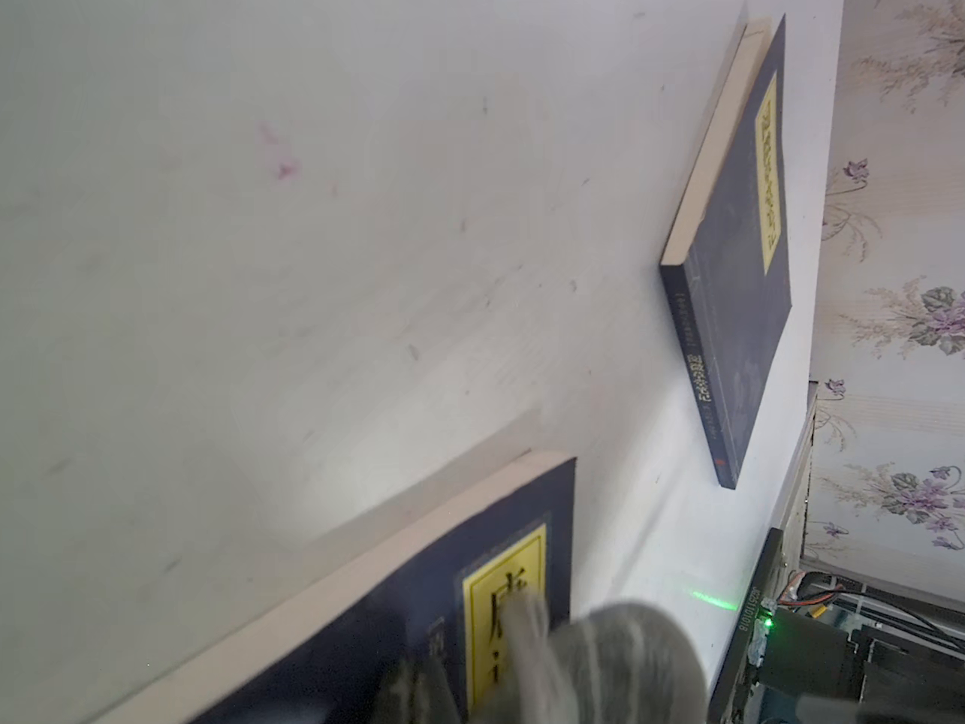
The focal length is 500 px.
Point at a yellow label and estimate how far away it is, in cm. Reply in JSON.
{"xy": [765, 125], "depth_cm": 22.4}
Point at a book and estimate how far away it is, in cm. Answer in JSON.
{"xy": [725, 250], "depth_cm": 21.1}
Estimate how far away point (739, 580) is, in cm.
40.5
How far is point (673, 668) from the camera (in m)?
0.124
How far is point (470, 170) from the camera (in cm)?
10.3
